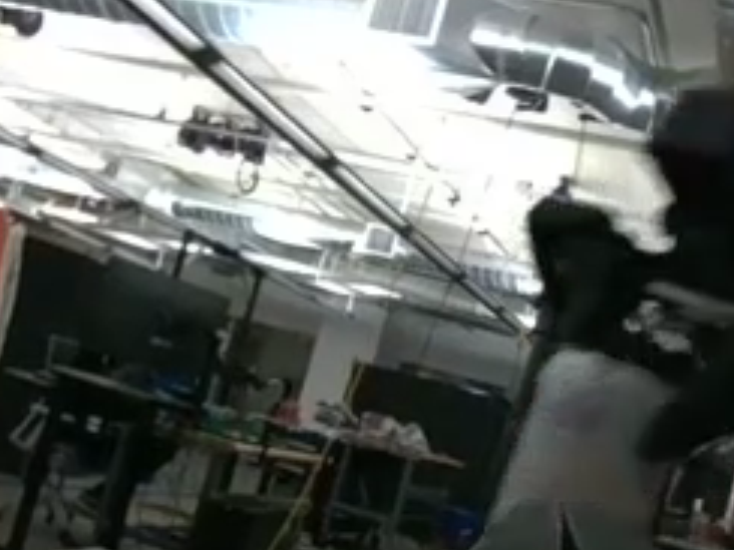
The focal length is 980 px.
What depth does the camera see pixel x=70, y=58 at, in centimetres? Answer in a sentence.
In camera coordinates, pixel x=70, y=58 has a depth of 584.0 centimetres.
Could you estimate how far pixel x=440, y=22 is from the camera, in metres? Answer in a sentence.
The distance between the lens and pixel x=440, y=22 is 4.196 metres.
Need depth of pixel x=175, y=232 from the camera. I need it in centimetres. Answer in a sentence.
Looking through the camera, pixel x=175, y=232 is about 582.6 centimetres away.
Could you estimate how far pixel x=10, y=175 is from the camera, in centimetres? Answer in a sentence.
From the lens, pixel x=10, y=175 is about 581.2 centimetres away.
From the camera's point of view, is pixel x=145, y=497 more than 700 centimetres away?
no
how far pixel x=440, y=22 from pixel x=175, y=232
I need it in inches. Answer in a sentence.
Pixel x=440, y=22 and pixel x=175, y=232 are 90.7 inches apart.
